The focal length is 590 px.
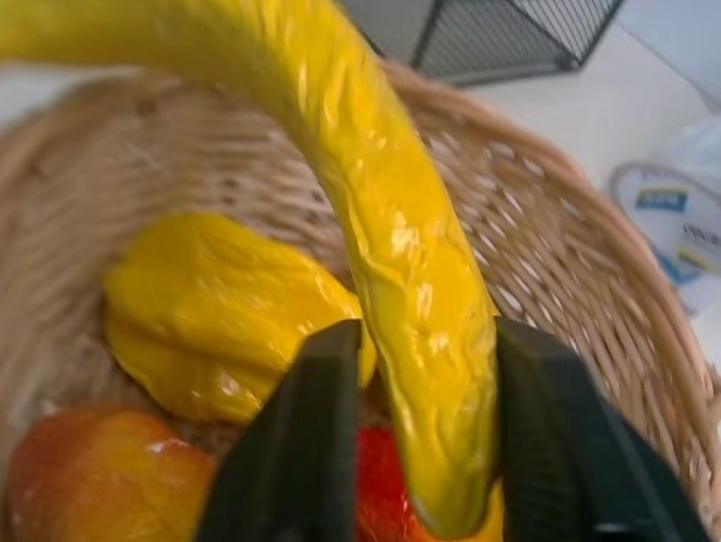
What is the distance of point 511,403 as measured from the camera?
8.2cm

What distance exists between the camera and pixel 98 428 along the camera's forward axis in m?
0.144

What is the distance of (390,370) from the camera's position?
0.085 m

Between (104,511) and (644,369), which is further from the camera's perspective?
(644,369)

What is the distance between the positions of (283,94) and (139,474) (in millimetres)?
92

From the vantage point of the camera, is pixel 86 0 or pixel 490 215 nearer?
pixel 86 0

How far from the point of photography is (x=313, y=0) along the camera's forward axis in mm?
104

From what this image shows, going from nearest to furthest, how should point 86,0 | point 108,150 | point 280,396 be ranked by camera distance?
1. point 280,396
2. point 86,0
3. point 108,150

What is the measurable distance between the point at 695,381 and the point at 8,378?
18.8 centimetres

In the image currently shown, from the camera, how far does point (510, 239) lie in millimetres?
222

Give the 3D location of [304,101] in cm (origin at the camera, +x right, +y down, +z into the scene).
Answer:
(-0.9, -2.8, 9.9)

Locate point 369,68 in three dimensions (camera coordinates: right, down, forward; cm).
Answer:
(0.2, -3.5, 10.3)

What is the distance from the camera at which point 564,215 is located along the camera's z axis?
0.210 metres

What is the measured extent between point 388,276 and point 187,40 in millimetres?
62

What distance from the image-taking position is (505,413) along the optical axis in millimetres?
84

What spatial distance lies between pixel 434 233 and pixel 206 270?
0.390ft

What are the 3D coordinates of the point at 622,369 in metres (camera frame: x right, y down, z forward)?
(0.088, 0.033, 0.192)

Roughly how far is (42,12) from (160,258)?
9.0 centimetres

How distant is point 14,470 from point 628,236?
189 millimetres

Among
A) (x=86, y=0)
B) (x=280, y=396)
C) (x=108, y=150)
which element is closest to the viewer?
(x=280, y=396)

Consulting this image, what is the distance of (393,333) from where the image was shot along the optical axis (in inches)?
3.37

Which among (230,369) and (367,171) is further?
(230,369)

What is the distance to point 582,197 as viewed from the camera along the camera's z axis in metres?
0.196
